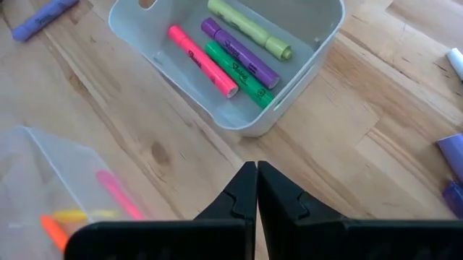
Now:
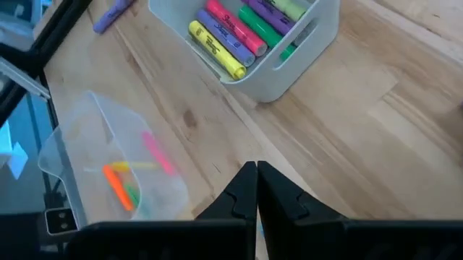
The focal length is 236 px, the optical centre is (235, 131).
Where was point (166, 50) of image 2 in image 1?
[123, 70]
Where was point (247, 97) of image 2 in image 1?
[229, 130]
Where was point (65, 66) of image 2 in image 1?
out of view
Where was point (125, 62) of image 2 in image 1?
[65, 81]
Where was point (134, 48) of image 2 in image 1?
[76, 64]
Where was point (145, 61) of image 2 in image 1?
[94, 82]
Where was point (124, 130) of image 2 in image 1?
[79, 176]
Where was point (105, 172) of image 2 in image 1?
[46, 225]
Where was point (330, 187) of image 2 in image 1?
hidden
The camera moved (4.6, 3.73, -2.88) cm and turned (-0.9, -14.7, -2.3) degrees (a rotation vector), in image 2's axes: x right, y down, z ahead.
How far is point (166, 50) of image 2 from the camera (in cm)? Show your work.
In image 1: (123, 70)
Lens distortion: small
Without the rotation = (123, 70) rotated by (0.9, 14.7, 2.3) degrees = (192, 68)
Shift in x = 192 − 166 = 26 px
Pixels from centre = 192 − 235 = -43 px
Depth = (focal length × move right − pixels from centre × move ahead) / shift = (236 × 4.6 − (-43) × (-2.88)) / 26 = (1085.6 − 123.84) / 26 = 961.76 / 26 = 37.0 cm
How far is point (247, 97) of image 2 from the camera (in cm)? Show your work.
In image 1: (229, 130)
Lens distortion: small
Without the rotation = (229, 130) rotated by (0.9, 14.7, 2.3) degrees = (291, 127)
Shift in x = 291 − 247 = 44 px
Pixels from centre = 291 − 235 = 56 px
Depth = (focal length × move right − pixels from centre × move ahead) / shift = (236 × 4.6 − 56 × (-2.88)) / 44 = (1085.6 − (-161.28)) / 44 = 1246.88 / 44 = 28.3 cm
